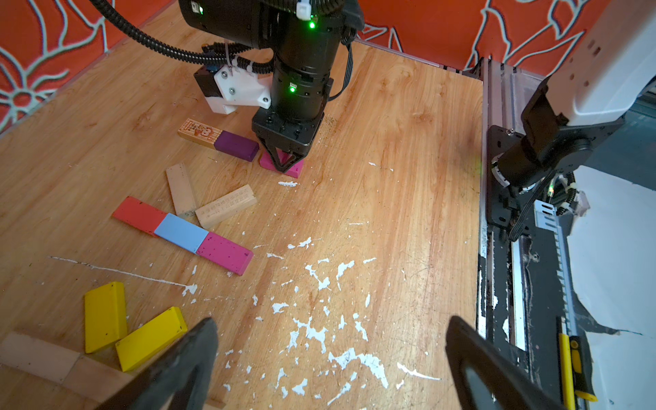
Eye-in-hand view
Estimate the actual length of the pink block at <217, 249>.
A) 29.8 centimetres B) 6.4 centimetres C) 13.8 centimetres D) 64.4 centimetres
B
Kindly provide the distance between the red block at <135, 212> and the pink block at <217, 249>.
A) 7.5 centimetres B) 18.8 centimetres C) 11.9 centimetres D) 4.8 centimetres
C
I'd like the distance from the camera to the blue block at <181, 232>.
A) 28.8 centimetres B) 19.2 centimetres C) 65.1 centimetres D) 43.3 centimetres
A
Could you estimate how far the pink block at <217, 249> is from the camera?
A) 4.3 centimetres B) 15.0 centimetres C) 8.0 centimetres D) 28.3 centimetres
D
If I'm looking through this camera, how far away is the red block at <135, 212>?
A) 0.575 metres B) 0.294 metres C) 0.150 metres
B
